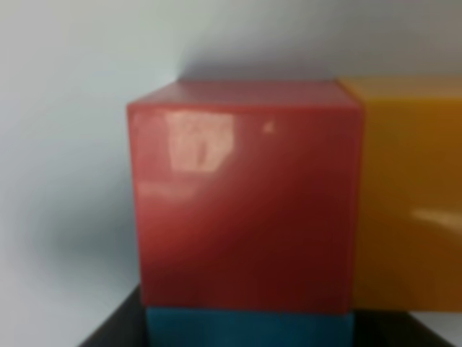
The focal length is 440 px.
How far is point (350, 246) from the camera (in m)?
0.082
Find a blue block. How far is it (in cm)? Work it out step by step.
Location: (249, 330)
Endpoints: (147, 326), (353, 326)
Apparent span = 353 − 147 = 206 px
True span ≈ 4.1 cm
Depth = focal length × true span ÷ apparent span = 440 × 4.1 ÷ 206 = 8.8 cm
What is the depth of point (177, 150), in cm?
7.8
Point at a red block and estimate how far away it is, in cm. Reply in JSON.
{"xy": [245, 216], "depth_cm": 8.1}
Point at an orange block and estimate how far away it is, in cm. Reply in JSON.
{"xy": [404, 196], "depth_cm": 8.0}
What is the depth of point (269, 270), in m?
0.083
